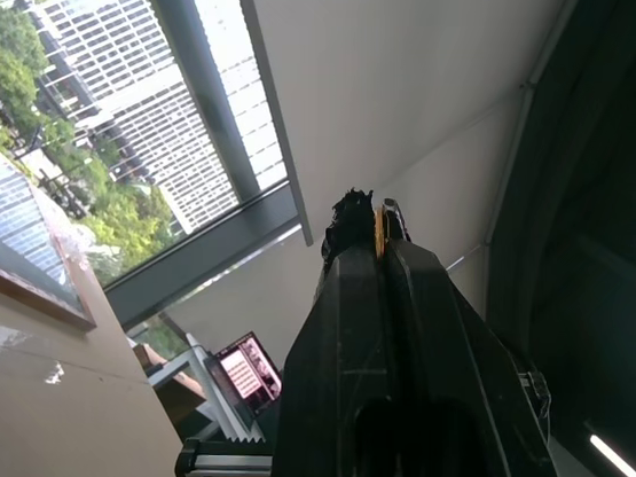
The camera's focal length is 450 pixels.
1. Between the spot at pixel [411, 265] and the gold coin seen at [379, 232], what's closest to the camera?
spot at pixel [411, 265]
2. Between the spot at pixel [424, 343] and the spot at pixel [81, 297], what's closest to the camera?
spot at pixel [424, 343]
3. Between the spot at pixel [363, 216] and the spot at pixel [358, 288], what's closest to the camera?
spot at pixel [358, 288]
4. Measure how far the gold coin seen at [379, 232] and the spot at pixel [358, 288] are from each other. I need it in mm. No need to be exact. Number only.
28
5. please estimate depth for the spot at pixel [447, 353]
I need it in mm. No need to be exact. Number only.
63
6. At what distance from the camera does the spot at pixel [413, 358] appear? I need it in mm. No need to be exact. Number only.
64
